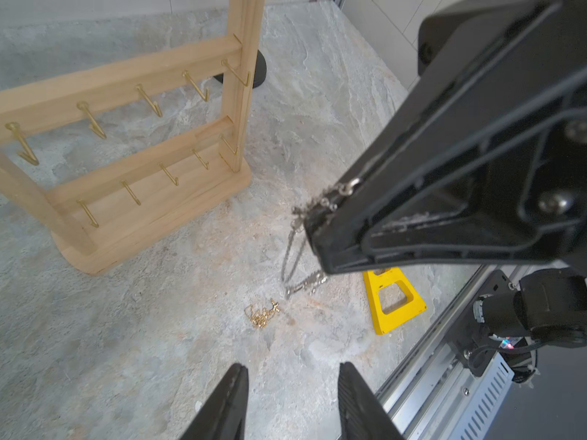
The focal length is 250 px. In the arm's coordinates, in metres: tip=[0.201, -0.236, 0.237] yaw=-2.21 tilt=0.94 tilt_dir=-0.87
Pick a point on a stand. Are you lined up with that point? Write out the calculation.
Stand: at (111, 77)
Where the gripper would land if lowered straight down: (238, 359)
Gap right in the image ≈ -0.120 m
Gap up in the image ≈ 0.172 m
Image right, in the arm's axes = (cos(yaw), sin(yaw)) = (cos(-2.21), sin(-2.21)) = (-0.597, -0.803)
Image up, in the arm's axes = (-sin(yaw), cos(yaw)) = (0.803, -0.597)
Move = gap right × image right + gap up × image up = -0.120 × (-0.597, -0.803) + 0.172 × (0.803, -0.597) = (0.210, -0.006) m
Goal = tip + move = (0.201, -0.236) + (0.210, -0.006) = (0.411, -0.242) m
Length of the move = √(0.210² + (-0.006)²) = 0.210 m
Lined up (within 0.02 m)? 0.210 ≥ 0.02, so no
